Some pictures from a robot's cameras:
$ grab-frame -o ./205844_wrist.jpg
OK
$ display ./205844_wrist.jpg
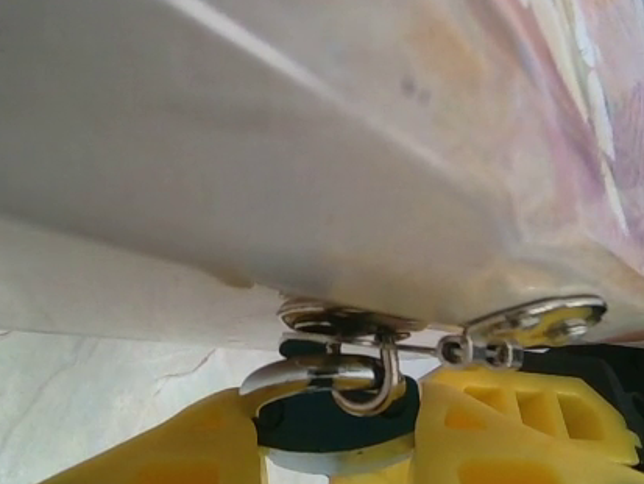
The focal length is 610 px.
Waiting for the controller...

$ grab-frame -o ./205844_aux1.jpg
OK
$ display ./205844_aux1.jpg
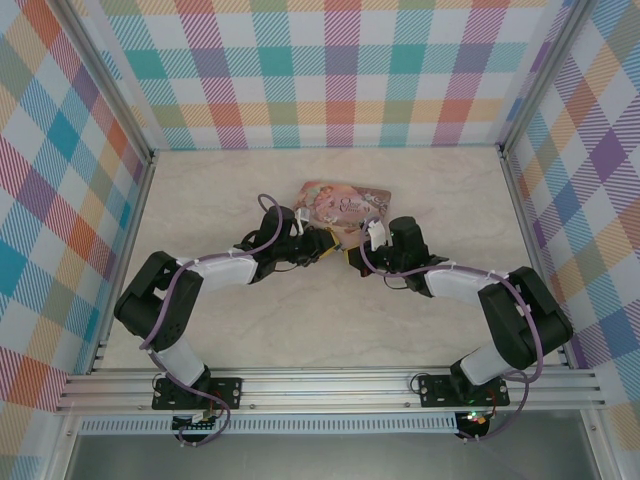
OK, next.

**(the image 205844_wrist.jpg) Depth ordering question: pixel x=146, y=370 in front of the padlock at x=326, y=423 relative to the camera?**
no

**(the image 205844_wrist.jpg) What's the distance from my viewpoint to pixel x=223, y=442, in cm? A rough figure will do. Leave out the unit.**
8

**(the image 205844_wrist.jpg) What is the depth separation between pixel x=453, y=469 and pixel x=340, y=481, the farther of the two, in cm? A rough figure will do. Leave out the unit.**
5

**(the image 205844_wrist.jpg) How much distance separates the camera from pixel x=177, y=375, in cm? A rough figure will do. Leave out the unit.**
22

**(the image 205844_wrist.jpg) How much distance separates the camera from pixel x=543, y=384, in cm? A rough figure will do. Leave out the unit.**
14

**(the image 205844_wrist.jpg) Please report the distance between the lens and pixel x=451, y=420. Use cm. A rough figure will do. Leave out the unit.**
8

